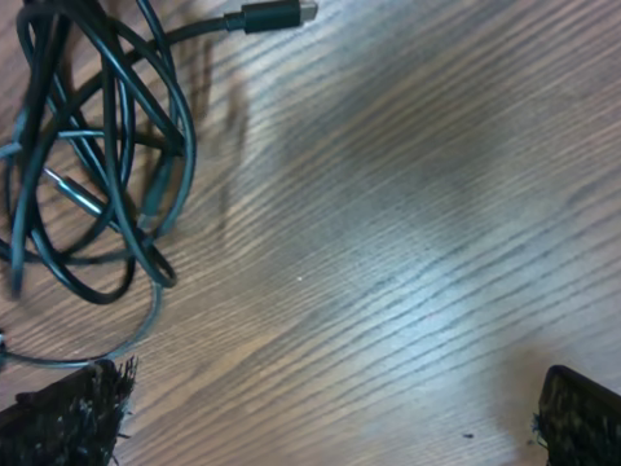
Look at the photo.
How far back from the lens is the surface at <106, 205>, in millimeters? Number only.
221
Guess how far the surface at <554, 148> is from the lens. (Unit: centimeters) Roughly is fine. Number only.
18
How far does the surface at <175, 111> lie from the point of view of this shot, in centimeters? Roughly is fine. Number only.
19
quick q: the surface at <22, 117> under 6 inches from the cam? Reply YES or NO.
NO
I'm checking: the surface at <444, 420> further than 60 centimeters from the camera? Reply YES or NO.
NO
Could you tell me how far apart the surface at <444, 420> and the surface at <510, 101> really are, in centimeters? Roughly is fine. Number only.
19
